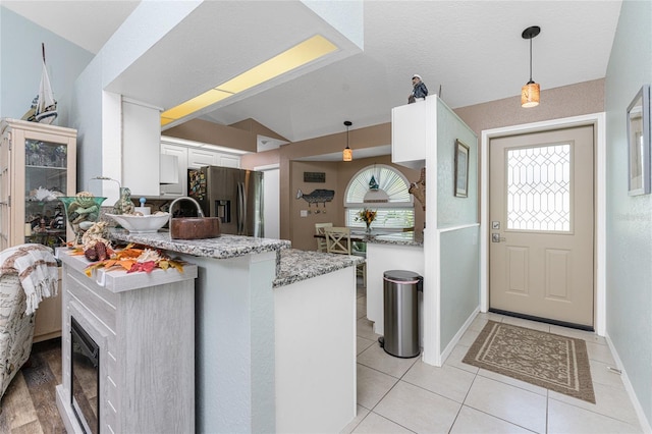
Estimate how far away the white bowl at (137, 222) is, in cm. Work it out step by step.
Endpoints: (105, 215), (170, 214)
Physical size: about 33.2 cm
Apparent size = sqrt((170 - 105)^2 + (215 - 214)^2) = 65 px
Focal length: about 300 px
Depth = focal length * physical size / apparent size = 300 * 33.2 / 65 = 153.2 cm
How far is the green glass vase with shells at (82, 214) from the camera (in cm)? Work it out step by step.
Endpoints: (81, 192), (81, 243)
Physical size: about 29.6 cm
Apparent size = 243 - 192 = 51 px
Depth = focal length * physical size / apparent size = 300 * 29.6 / 51 = 174.1 cm
